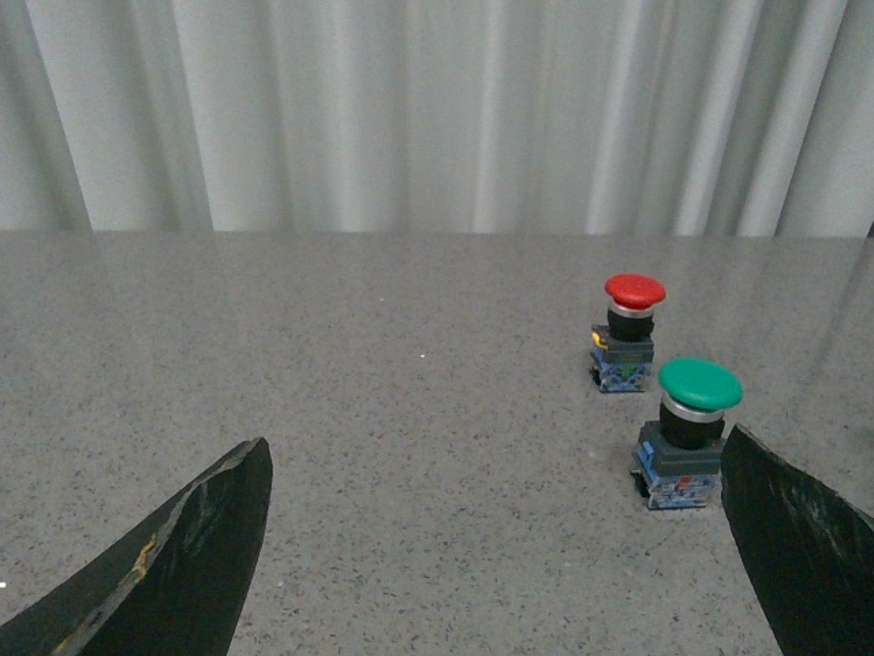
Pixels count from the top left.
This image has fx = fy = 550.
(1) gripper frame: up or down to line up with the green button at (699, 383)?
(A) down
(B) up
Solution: A
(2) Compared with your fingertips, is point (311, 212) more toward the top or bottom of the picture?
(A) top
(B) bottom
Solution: A
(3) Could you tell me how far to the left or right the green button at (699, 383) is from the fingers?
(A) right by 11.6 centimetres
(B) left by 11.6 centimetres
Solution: A
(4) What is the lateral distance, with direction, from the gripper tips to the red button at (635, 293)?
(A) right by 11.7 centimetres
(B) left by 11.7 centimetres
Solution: A
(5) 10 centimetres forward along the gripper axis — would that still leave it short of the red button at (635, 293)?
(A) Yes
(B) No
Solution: A
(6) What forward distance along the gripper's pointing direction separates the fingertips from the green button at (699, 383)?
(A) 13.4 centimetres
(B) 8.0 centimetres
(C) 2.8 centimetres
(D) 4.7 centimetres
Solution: A
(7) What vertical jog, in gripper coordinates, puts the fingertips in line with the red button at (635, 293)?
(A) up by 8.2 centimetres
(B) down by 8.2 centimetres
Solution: B
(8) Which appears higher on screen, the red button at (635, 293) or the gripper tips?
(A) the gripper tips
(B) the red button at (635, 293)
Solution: B
